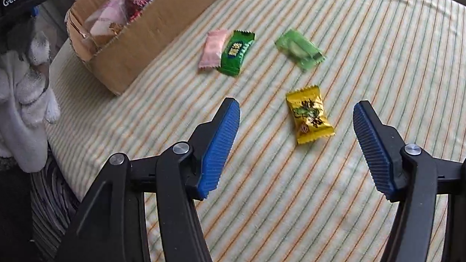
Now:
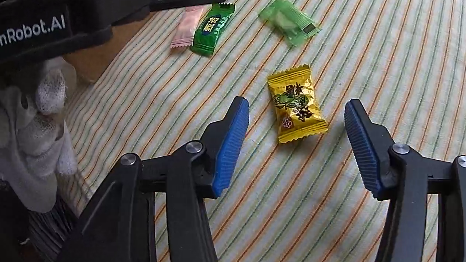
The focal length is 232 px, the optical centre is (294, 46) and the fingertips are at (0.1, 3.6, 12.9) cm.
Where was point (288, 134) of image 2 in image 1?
[304, 137]
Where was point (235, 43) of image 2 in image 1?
[257, 66]
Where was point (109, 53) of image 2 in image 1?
[136, 67]
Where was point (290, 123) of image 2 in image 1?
[306, 129]
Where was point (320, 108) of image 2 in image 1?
[328, 117]
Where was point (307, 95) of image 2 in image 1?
[318, 108]
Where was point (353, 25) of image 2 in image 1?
[351, 54]
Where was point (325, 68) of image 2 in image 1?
[330, 87]
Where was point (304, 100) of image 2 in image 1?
[316, 112]
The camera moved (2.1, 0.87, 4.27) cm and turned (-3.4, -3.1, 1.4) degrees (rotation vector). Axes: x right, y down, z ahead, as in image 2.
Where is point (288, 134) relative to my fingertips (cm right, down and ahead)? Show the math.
Match in image 1: (304, 137)
Lens distortion: small
With the camera's turn undone = (304, 137) rotated by (3.4, 3.1, -1.4) degrees = (318, 121)
Parallax in x = 318 − 288 = 30 px
Pixels from centre = 318 − 294 = 24 px
Depth = (focal length × move right − pixels from centre × move ahead) ÷ parallax = (232 × 2.1 − 24 × 4.27) ÷ 30 = (487.2 − 102.48) ÷ 30 = 384.72 ÷ 30 = 12.8 cm
Right of the camera ≈ -0.4 cm
Down from the camera ≈ 5.2 cm
From the fingertips = (right, down, depth) − fingertips = (-0.4, 5.2, 12.8) − (0.1, 3.6, 12.9) = (-0.5, 1.6, -0.1) cm
Would closing now pinch that exact spot? maybe
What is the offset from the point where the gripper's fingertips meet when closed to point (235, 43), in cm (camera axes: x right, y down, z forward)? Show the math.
Match in image 1: (257, 66)
Lens distortion: small
With the camera's turn undone = (257, 66) rotated by (3.4, 3.1, -1.4) degrees = (270, 53)
Parallax in x = 270 − 235 = 35 px
Pixels from centre = 270 − 294 = -24 px
Depth = (focal length × move right − pixels from centre × move ahead) ÷ parallax = (232 × 2.1 − (-24) × 4.27) ÷ 35 = (487.2 − (-102.48)) ÷ 35 = 589.68 ÷ 35 = 16.8 cm
Right of the camera = (x − centre x) × depth ÷ focal length = (235 − 294) × 16.8 ÷ 232 = -4.3 cm
Down from the camera = (y − centre y) × depth ÷ focal length = (43 − 46) × 16.8 ÷ 232 = -0.2 cm
From the fingertips = (right, down, depth) − fingertips = (-4.3, -0.2, 16.8) − (0.1, 3.6, 12.9) = (-4.4, -3.8, 3.9) cm
Would closing now pinch that exact spot? no
